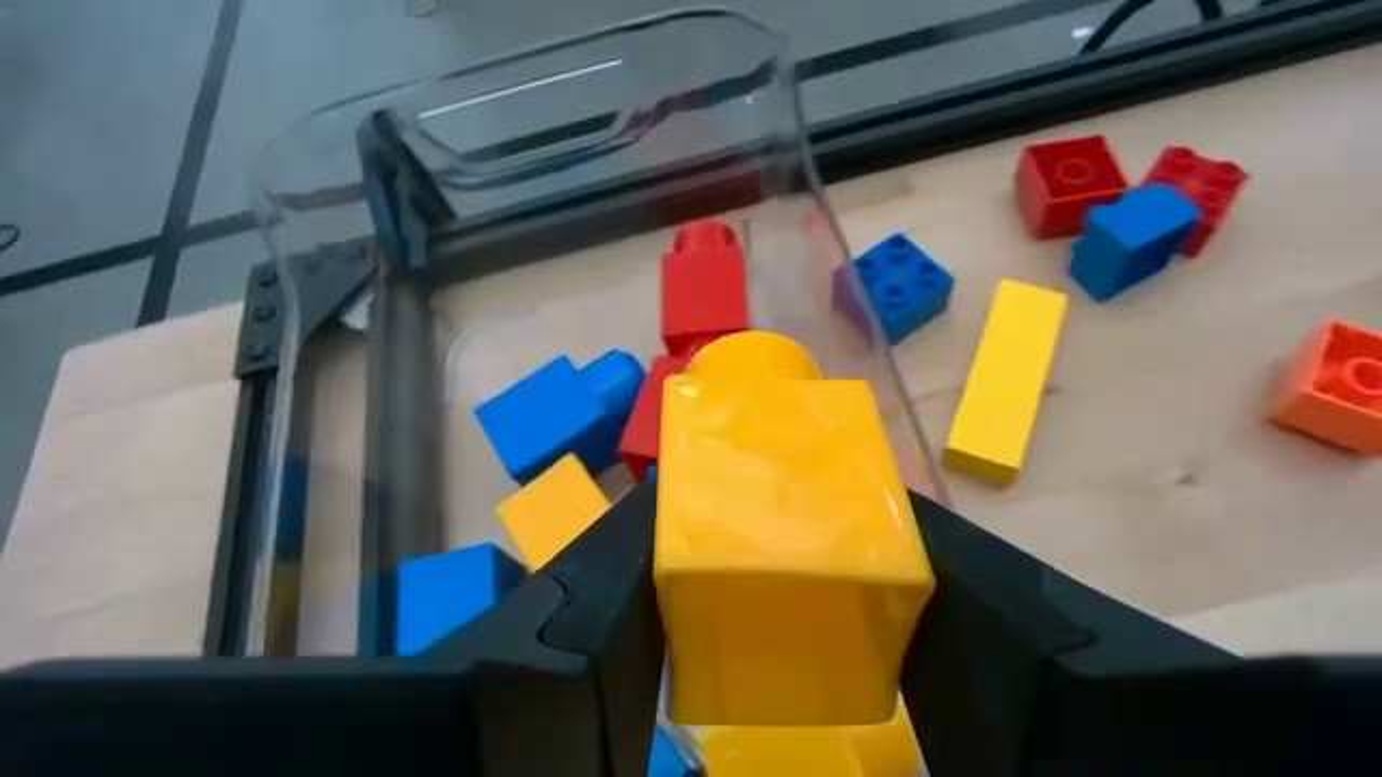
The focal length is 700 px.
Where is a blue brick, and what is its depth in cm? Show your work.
Location: (897, 285)
Edge pixels: (877, 245), (928, 320)
Size in pixels = sqrt((928 - 877)^2 + (320 - 245)^2) = 91 px
True size ≈ 3.5 cm
Depth = focal length * true size / size in pixels = 700 * 3.5 / 91 = 26.9 cm
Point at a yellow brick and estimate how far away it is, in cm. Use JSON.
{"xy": [782, 536], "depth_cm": 8.0}
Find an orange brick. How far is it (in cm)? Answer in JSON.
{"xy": [1346, 387], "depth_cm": 21.7}
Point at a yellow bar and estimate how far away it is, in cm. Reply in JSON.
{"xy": [1009, 378], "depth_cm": 24.5}
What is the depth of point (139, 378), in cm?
32.6
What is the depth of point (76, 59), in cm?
215.6
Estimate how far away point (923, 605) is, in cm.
7.8
